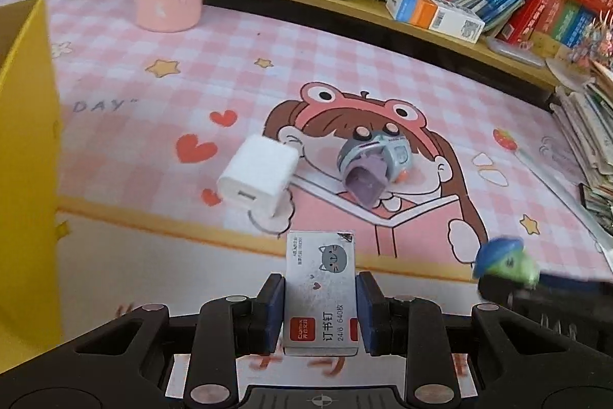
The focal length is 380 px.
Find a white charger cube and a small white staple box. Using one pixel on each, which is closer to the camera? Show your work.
White charger cube: at (258, 177), depth ≈ 26.1 cm
Small white staple box: at (320, 292), depth ≈ 14.6 cm
Comparison: 14.6 < 26.1
Closer to the camera: small white staple box
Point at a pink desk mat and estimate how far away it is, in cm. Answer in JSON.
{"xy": [374, 82], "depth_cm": 44.6}
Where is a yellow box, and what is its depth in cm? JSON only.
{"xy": [9, 154], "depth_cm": 13.2}
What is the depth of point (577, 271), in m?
0.326
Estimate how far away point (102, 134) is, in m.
0.280
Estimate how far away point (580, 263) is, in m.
0.335
